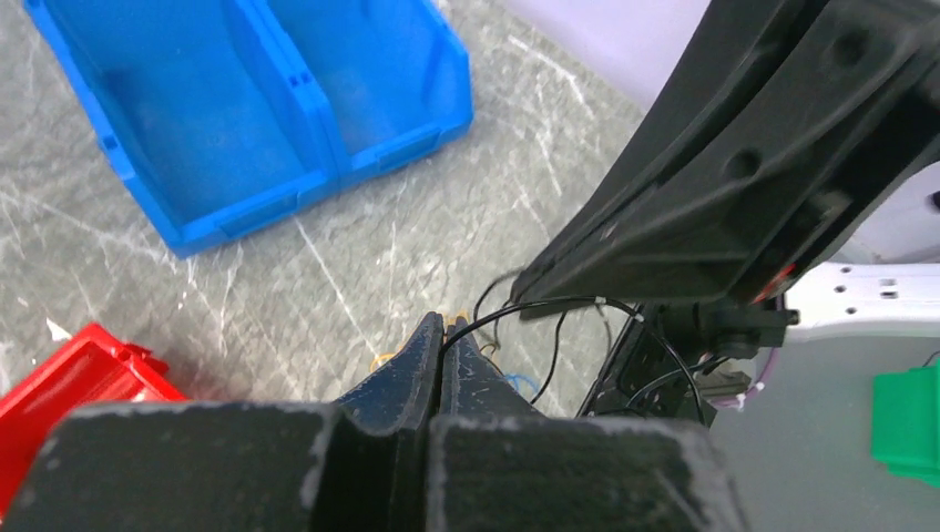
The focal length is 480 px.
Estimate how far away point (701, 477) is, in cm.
3.1
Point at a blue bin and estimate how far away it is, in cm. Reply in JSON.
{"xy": [259, 100], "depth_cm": 49.9}
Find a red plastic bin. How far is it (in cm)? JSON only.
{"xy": [99, 370], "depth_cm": 35.8}
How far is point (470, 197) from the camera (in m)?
0.526
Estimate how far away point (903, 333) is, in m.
0.367
